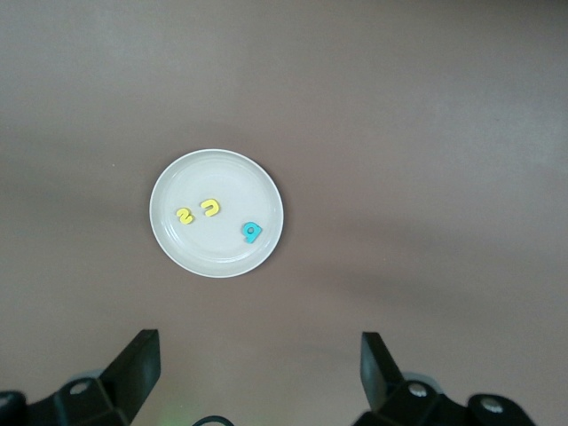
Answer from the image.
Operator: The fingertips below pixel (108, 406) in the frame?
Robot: no
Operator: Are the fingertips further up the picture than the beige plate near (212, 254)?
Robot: no
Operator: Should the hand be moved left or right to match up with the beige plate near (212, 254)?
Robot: left
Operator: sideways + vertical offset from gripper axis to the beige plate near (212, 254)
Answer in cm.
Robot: left 10.3 cm and down 4.8 cm
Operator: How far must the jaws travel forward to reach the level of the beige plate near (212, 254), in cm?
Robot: 38.3 cm
